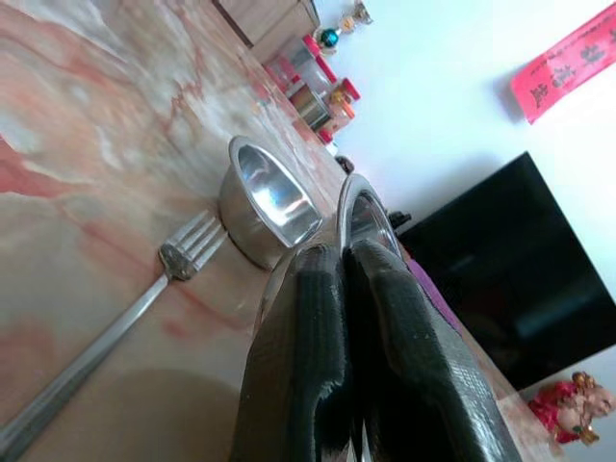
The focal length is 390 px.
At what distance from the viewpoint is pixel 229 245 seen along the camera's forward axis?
0.25 meters

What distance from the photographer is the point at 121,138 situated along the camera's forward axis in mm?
229

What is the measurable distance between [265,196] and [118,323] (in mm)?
173

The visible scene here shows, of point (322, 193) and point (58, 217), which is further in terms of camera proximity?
point (322, 193)

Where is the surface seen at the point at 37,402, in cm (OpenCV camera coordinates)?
(-7.9, 4.8, 11.0)

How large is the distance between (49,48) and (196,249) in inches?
5.88

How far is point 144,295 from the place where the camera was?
168mm

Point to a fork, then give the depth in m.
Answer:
(115, 327), 0.146 m

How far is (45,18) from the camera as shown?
0.789ft

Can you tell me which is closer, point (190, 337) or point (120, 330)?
point (120, 330)

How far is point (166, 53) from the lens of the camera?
383 mm

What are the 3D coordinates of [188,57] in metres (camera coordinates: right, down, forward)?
(-0.141, -0.201, 0.430)

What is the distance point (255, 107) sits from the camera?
0.55 m

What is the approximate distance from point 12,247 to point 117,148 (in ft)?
0.33

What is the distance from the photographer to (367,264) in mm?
83

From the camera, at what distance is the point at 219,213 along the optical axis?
10.52 inches

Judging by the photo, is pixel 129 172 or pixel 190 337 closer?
pixel 190 337

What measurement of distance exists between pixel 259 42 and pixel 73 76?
0.82m
